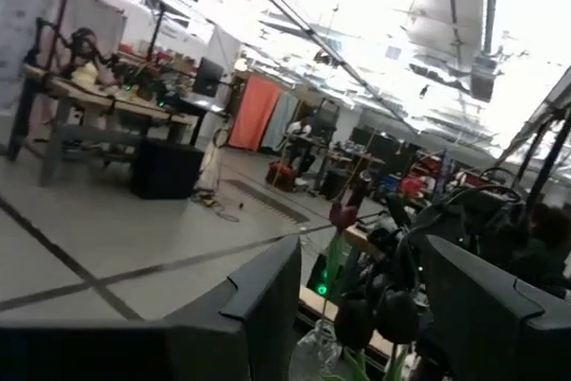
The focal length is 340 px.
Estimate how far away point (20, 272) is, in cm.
181.3
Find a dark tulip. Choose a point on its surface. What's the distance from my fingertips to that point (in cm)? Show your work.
Where the fingertips would meet: pixel (365, 253), depth ≈ 11.0 cm
Dark tulip: pixel (354, 322), depth ≈ 28.7 cm
Forward = object depth - fingertip depth = 28.7 - 11.0 = 17.7 cm
Right of the fingertips ≈ 0.7 cm
Down from the fingertips ≈ 8.9 cm
Straight-line distance = sqrt(forward^2 + right^2 + down^2) = sqrt(17.7^2 + 0.7^2 + 8.9^2) = 19.8 cm
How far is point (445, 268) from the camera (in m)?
0.09
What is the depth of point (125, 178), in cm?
369.2
